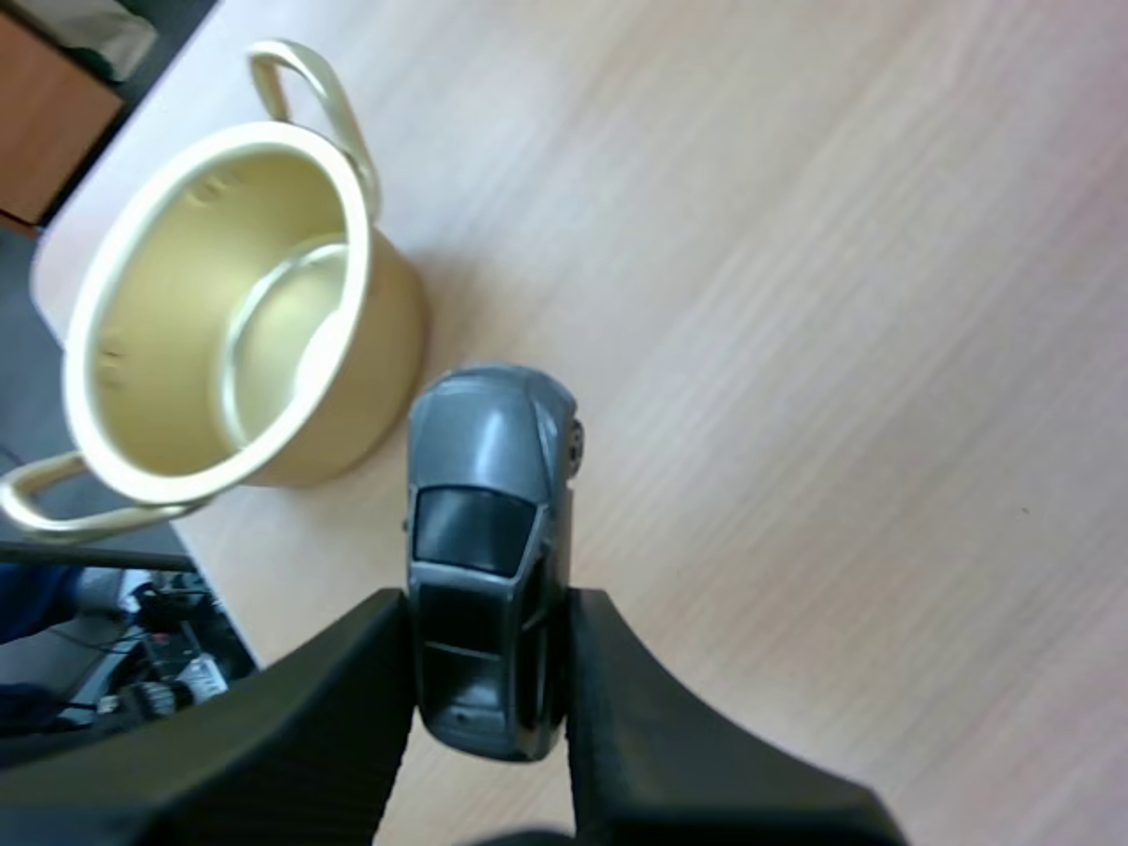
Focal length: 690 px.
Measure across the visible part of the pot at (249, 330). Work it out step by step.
Physical size ≈ 18.5 cm
Edges: (82, 542), (374, 170)
Apparent size = √((374 - 82)² + (542 - 170)²) = 473 px
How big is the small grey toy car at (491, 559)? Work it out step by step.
Physical size ≈ 6.4 cm
Edges: (485, 754), (498, 365)
Apparent size = √((498 - 485)² + (754 - 365)²) = 389 px
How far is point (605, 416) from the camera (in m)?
0.270
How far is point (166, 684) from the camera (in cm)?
88.5
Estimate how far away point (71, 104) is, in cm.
175.8
